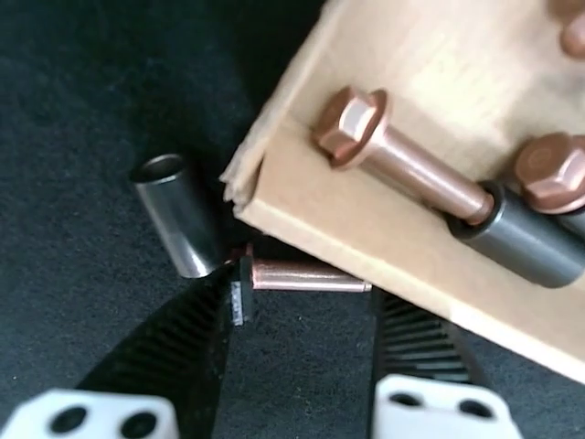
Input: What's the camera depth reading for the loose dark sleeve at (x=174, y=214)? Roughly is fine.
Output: roughly 127 millimetres
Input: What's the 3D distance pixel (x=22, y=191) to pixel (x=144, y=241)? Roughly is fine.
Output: roughly 42 millimetres
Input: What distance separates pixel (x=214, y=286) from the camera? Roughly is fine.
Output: roughly 112 millimetres
